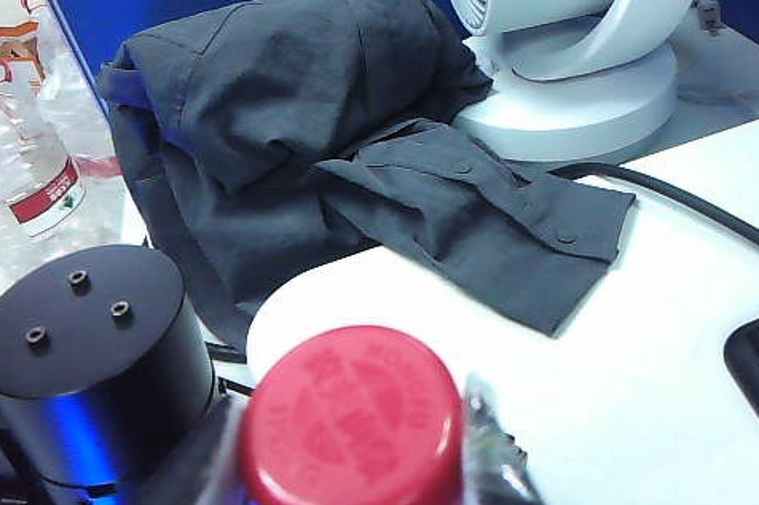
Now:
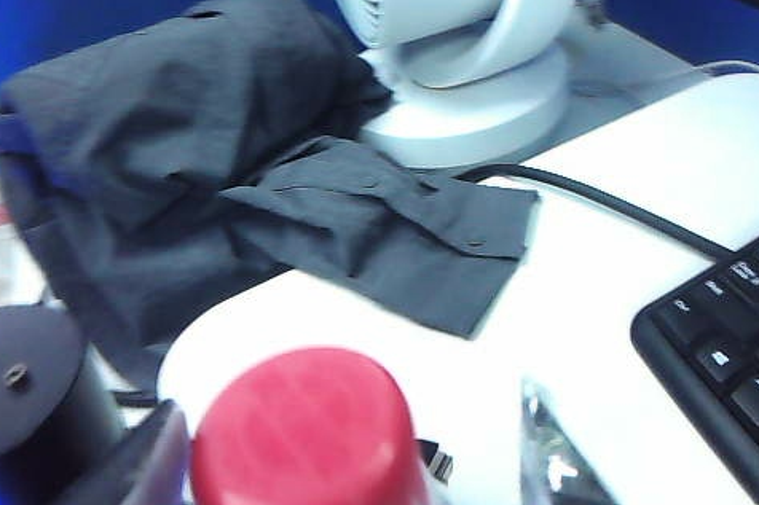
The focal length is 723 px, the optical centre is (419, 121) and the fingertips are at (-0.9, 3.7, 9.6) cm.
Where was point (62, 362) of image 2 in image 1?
[163, 304]
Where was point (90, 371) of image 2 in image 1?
[186, 318]
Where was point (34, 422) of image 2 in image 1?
[132, 357]
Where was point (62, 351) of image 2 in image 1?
[163, 293]
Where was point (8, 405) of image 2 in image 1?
[111, 337]
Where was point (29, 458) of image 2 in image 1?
[124, 389]
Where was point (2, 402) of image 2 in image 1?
[106, 333]
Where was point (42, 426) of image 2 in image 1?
[139, 360]
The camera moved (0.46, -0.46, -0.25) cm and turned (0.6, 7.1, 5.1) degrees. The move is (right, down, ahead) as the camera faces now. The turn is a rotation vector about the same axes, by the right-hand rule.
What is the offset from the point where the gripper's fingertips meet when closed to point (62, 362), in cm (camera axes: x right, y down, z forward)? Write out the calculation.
Match in image 1: (163, 304)
Lens distortion: small, but the point shifts too little to triangulate reliably
Depth by eye ≈ 20.9 cm
Right of the camera = (x − centre x) × depth / focal length = (62 − 419) × 20.9 / 723 = -10.3 cm
Down from the camera = (y − centre y) × depth / focal length = (362 − 121) × 20.9 / 723 = 7.0 cm
From the fingertips = (right, down, depth) − fingertips = (-10.3, 7.0, 20.9) − (-0.9, 3.7, 9.6) = (-9.4, 3.3, 11.3) cm
Would closing now pinch that exact spot? no
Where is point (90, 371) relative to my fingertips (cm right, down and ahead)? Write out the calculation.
Match in image 1: (186, 318)
Lens distortion: small, but the point shifts too little to triangulate reliably
Depth by eye ≈ 21.5 cm
Right of the camera = (x − centre x) × depth / focal length = (90 − 419) × 21.5 / 723 = -9.8 cm
Down from the camera = (y − centre y) × depth / focal length = (371 − 121) × 21.5 / 723 = 7.4 cm
From the fingertips = (right, down, depth) − fingertips = (-9.8, 7.4, 21.5) − (-0.9, 3.7, 9.6) = (-8.9, 3.7, 11.9) cm
Would closing now pinch that exact spot? no
